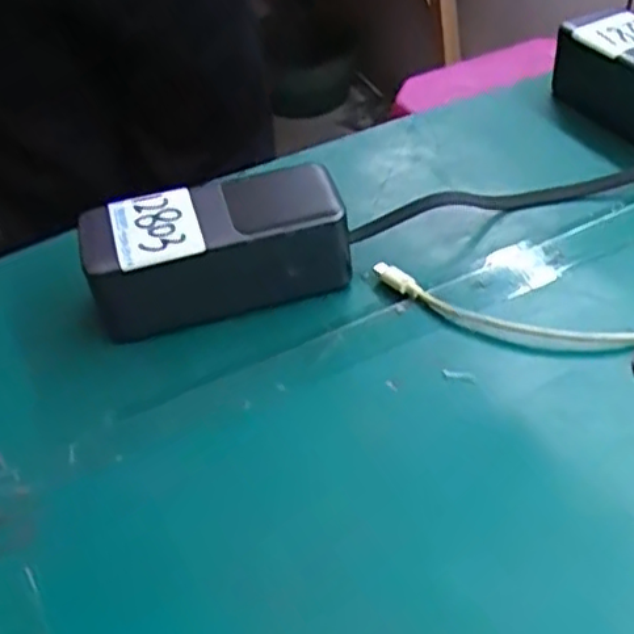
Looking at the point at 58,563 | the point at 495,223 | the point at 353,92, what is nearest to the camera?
the point at 58,563

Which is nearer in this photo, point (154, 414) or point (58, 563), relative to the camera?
point (58, 563)

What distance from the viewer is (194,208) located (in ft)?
1.336

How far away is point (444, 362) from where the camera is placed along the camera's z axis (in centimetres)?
38.5

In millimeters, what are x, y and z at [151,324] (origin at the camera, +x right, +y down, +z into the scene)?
(-82, 4, 412)

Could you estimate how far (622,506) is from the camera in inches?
12.55

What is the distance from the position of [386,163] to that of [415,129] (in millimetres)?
48

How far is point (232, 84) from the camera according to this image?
959 mm

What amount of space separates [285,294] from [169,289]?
5.8 cm

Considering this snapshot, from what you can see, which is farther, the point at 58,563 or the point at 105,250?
the point at 105,250

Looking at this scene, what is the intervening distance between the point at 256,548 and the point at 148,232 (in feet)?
0.515

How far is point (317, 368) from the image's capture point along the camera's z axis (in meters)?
0.391

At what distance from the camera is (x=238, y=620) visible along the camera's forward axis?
32.3 cm

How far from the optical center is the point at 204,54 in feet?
2.814

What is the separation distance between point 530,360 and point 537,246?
8.3 cm

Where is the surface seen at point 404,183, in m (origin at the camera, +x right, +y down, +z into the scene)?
(0.053, -0.080, 0.490)

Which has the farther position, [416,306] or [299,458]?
[416,306]

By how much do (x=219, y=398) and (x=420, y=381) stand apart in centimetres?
9.4

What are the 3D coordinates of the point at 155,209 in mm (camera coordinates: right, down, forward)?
(-78, -52, 405)

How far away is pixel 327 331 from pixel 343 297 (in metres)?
0.029

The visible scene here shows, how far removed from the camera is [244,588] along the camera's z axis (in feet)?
1.084

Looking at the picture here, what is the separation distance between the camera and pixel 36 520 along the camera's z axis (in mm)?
350

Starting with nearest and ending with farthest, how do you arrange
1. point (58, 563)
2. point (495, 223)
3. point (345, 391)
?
point (58, 563) → point (345, 391) → point (495, 223)
